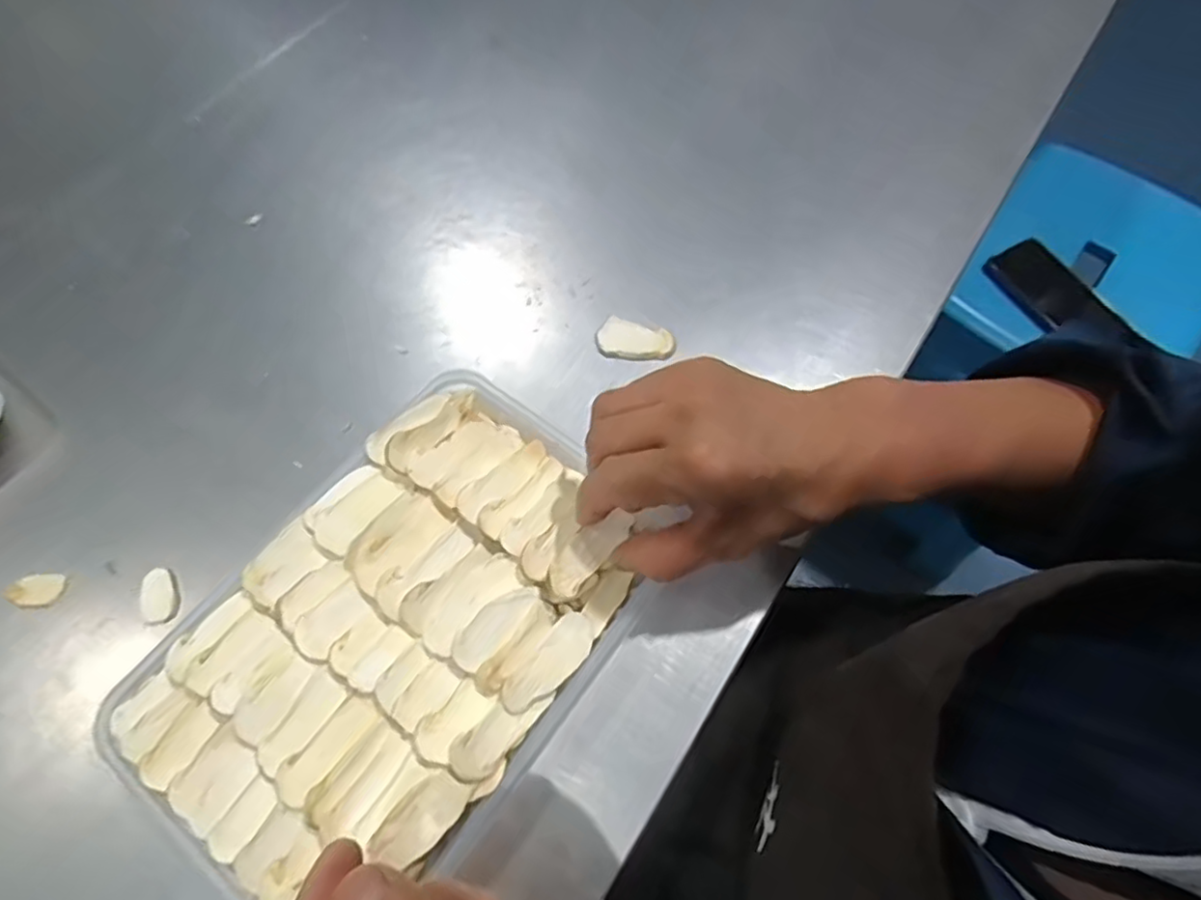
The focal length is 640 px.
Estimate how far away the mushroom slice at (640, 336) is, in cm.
37.9
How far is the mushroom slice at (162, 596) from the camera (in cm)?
31.7
